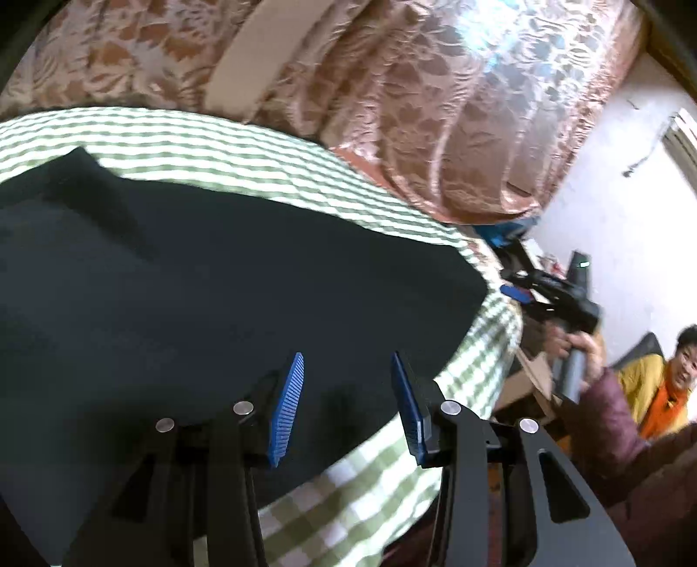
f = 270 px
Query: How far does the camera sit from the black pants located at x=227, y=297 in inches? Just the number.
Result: 6.5
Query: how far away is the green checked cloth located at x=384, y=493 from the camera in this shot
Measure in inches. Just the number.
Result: 5.5
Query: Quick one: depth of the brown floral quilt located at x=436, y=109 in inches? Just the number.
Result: 16.4
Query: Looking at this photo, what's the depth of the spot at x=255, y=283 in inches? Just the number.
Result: 7.4
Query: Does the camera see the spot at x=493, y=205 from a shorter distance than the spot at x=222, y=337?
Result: nope
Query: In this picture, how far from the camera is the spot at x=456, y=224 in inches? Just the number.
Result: 29.1
